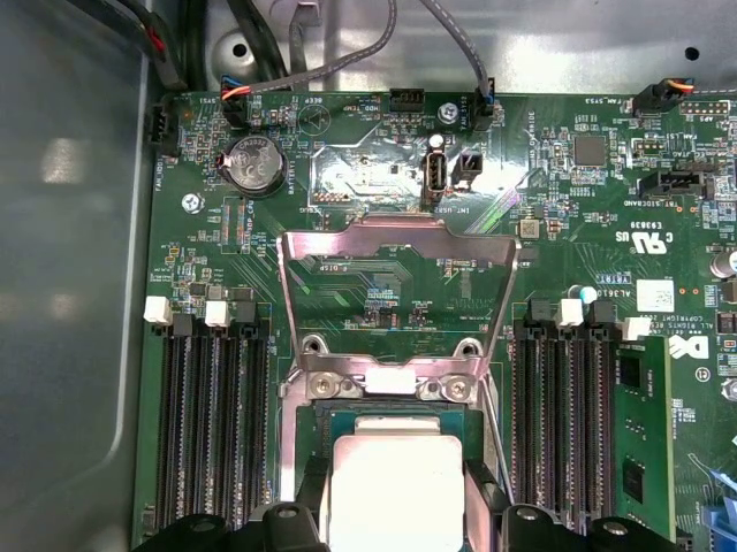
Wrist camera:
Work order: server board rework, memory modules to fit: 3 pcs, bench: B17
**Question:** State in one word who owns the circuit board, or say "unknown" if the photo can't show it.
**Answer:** Unknown

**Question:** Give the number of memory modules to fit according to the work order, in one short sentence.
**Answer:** The work order calls for 3 pcs.

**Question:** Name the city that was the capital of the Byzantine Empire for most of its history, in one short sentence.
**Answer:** Its capital was Constantinople.

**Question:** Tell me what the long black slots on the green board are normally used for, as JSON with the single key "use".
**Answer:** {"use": "holding memory modules"}

**Question:** Is the spot at pixel (x=256, y=465) farther from the camera than the point located at (x=392, y=234), or is it the other way around?
**Answer:** The spot at pixel (x=256, y=465) is the farther one.

**Question:** Depth to the spot at pixel (x=674, y=225), please.
**Answer:** About 163 millimetres.

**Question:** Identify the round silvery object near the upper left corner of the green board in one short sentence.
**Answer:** It is a coin cell battery.

